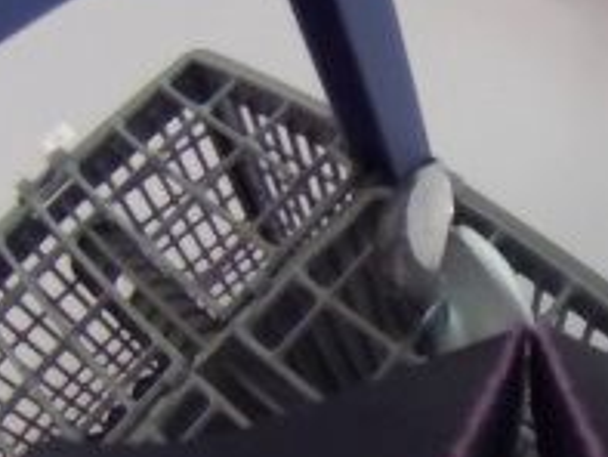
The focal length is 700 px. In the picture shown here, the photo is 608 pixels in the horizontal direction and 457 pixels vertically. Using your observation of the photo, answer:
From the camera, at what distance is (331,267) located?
144 mm

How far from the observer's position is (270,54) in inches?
14.40

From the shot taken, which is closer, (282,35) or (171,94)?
(171,94)

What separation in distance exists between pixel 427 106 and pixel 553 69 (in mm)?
66

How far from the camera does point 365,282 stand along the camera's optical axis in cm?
14.1

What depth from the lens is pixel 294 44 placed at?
0.37 metres

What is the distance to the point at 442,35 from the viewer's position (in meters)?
0.35

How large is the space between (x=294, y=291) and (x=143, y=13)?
12.58 inches

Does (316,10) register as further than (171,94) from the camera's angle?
No

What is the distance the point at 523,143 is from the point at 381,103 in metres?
0.19

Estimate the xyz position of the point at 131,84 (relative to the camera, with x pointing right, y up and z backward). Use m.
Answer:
(-0.099, 0.076, -0.377)

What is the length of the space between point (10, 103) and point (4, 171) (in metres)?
0.05

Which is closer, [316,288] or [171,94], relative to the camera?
[316,288]

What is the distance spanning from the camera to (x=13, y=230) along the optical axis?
17.1cm

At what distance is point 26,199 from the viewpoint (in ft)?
0.57

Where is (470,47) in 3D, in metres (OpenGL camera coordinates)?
(0.082, 0.092, -0.338)

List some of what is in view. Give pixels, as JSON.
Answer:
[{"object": "utensil", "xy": [439, 245]}, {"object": "basket", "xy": [186, 196]}]

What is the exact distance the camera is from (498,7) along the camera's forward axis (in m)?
0.35
